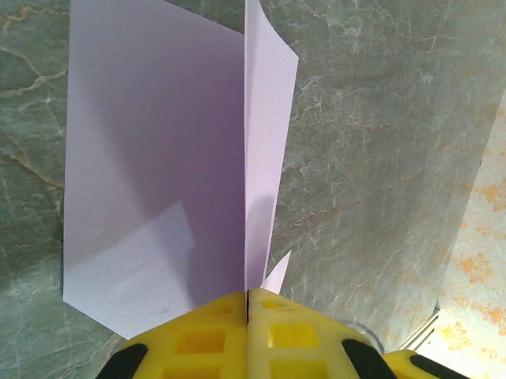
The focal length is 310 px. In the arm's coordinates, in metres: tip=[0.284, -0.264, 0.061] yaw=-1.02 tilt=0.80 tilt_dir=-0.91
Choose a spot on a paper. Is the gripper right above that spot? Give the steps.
Paper: pixel (156, 229)
Where the gripper would land: (175, 252)
Gap right in the picture ≈ -0.006 m
Gap up in the picture ≈ 0.012 m
Picture right, in the arm's axes = (cos(yaw), sin(yaw)) = (cos(-1.02), sin(-1.02)) = (0.523, -0.852)
Picture up, in the arm's axes = (-sin(yaw), cos(yaw)) = (0.852, 0.523)
Move = gap right × picture right + gap up × picture up = -0.006 × (0.523, -0.852) + 0.012 × (0.852, 0.523) = (0.007, 0.011) m
Goal = tip + move = (0.284, -0.264) + (0.007, 0.011) = (0.291, -0.253) m
Distance to move = √(0.007² + 0.011²) = 0.013 m
Lined up (within 0.02 m)? 0.013 < 0.02, so yes
